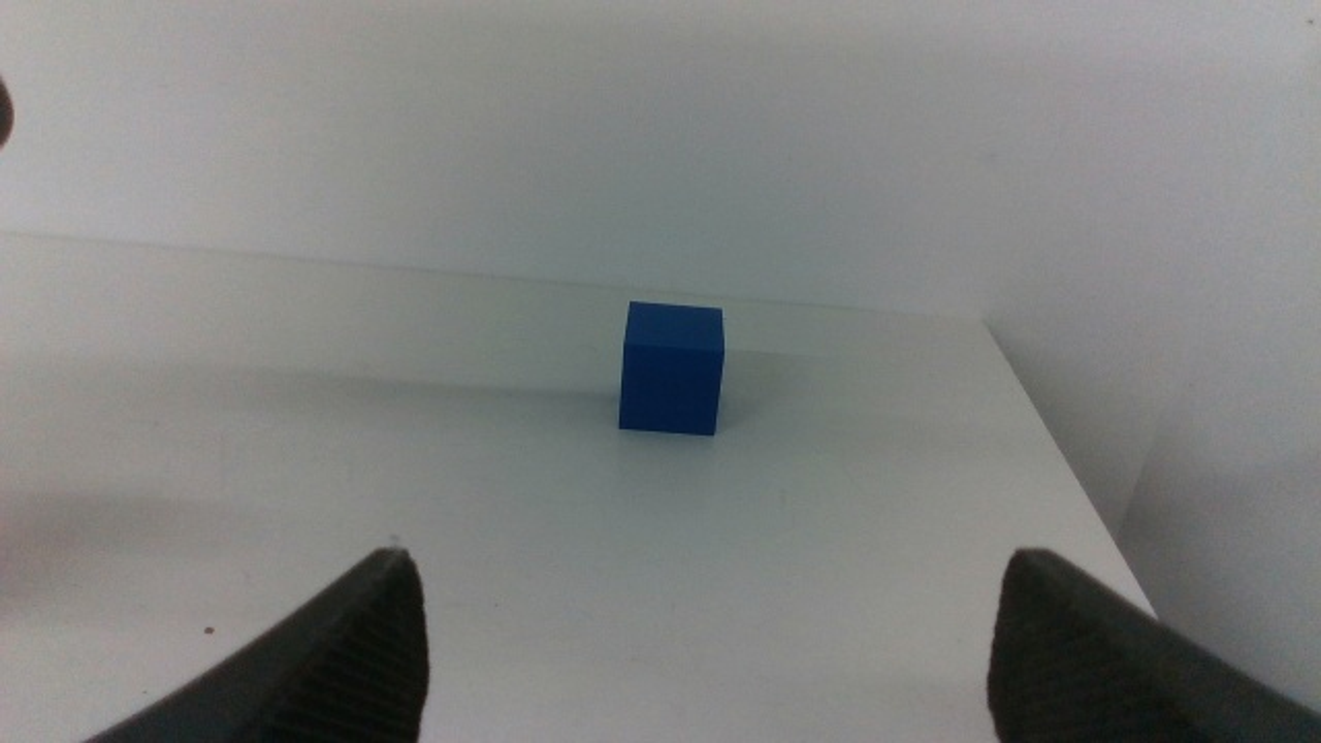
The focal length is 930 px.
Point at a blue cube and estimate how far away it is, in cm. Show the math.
Location: (675, 333)
Edges: (667, 432), (677, 306)
Size in pixels = sqrt((677 - 667)**2 + (432 - 306)**2) = 126 px
Physical size ~ 6.8 cm
Depth = focal length * physical size / size in pixels = 930 * 6.8 / 126 = 50.2 cm
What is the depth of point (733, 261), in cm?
63.6
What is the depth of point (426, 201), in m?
0.62
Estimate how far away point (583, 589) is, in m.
0.38
